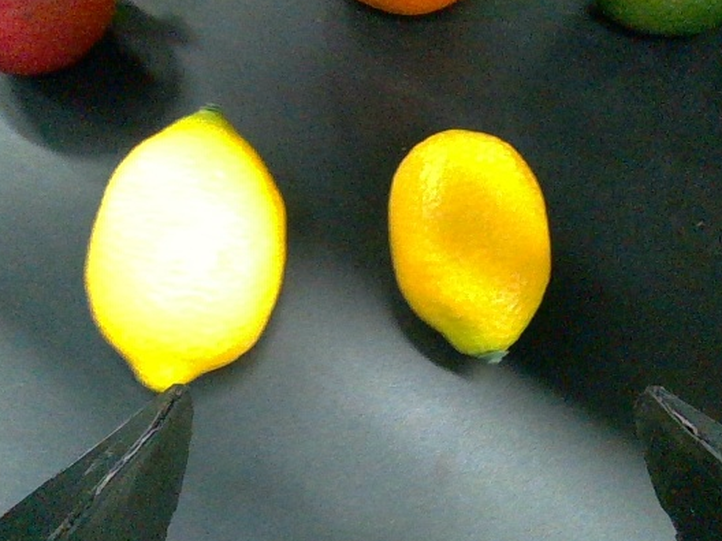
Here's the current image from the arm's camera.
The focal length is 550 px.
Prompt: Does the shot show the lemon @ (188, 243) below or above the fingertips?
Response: In the shot, the lemon @ (188, 243) is above the fingertips.

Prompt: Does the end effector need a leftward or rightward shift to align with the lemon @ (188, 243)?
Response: Left, that's it.

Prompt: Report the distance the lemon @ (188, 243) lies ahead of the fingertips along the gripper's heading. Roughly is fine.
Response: 0.07 m or so.

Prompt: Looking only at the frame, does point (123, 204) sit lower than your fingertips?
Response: No.

